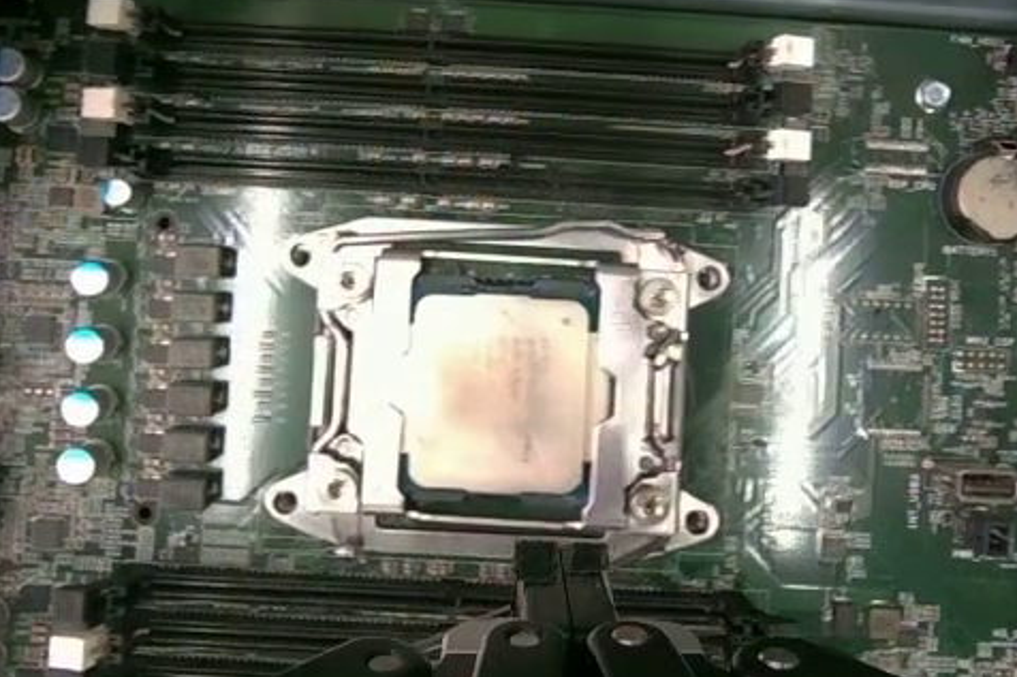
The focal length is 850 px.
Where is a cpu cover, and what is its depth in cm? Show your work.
Location: (637, 376)
Edges: (474, 555), (488, 224)
Apparent size = √((488 - 474)² + (555 - 224)²) = 331 px
Real size ≈ 7.5 cm
Depth = focal length · real size / apparent size = 850 · 7.5 / 331 = 19.3 cm
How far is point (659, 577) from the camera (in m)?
0.193
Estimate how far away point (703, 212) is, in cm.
19.7
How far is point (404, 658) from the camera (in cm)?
10.9
